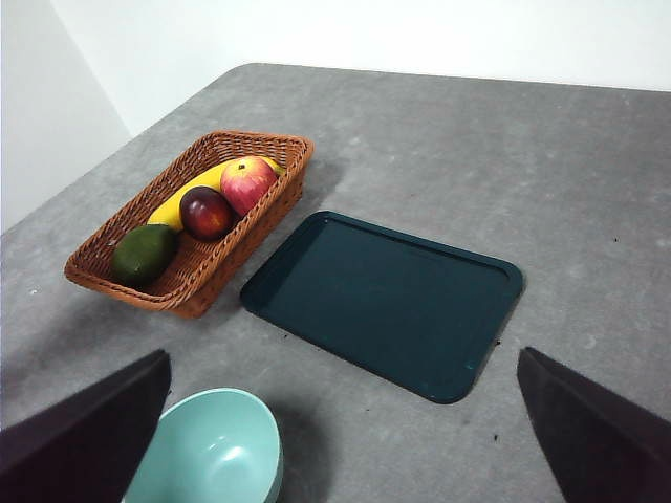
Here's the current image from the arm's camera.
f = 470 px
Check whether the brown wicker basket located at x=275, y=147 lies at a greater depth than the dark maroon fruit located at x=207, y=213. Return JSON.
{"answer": true}
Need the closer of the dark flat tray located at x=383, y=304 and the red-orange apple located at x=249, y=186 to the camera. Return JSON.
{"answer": "dark flat tray"}
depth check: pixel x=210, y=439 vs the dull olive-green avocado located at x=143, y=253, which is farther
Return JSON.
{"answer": "dull olive-green avocado located at x=143, y=253"}
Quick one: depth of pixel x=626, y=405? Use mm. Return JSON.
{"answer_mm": 90}
